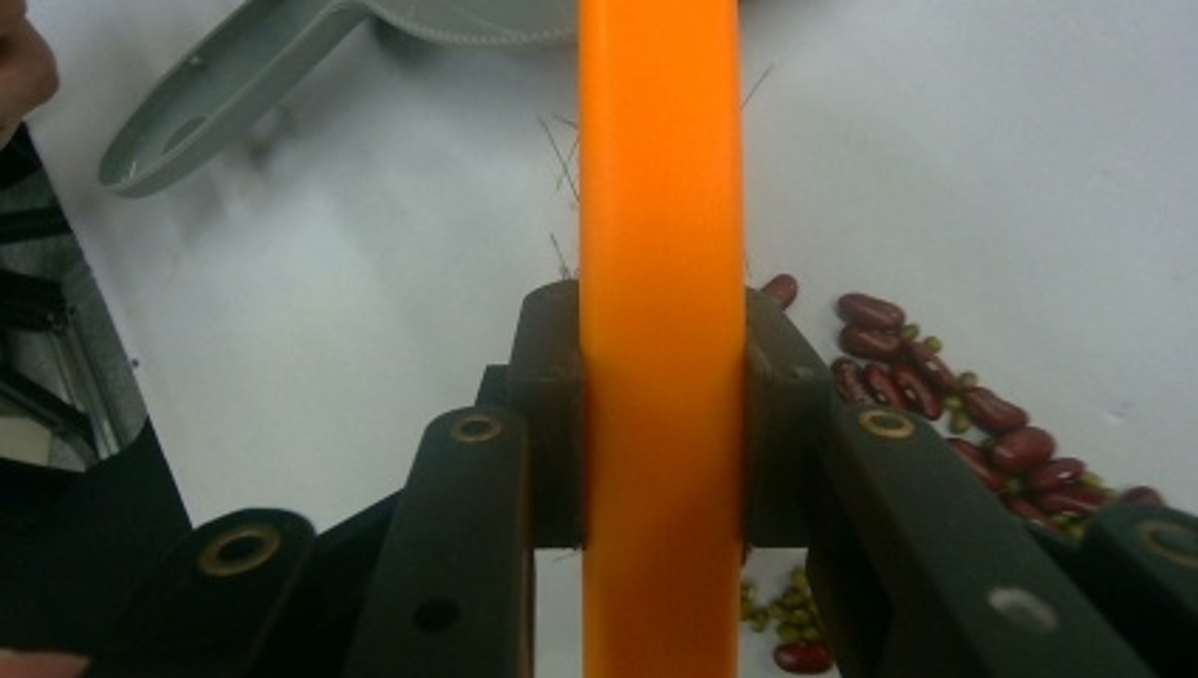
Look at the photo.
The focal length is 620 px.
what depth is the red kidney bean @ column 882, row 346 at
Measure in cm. 15.7 centimetres.
